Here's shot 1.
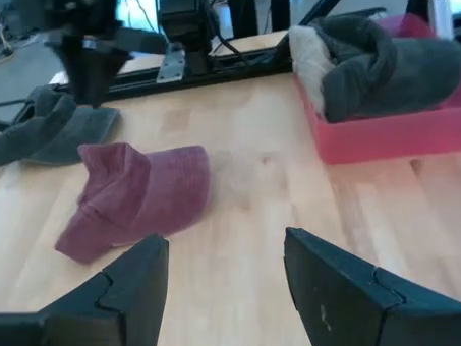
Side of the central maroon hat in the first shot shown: left.
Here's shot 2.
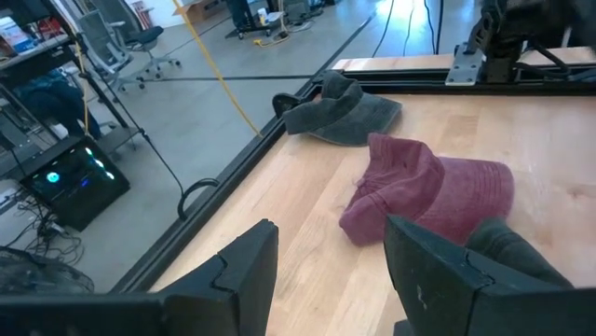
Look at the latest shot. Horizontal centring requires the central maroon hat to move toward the left.
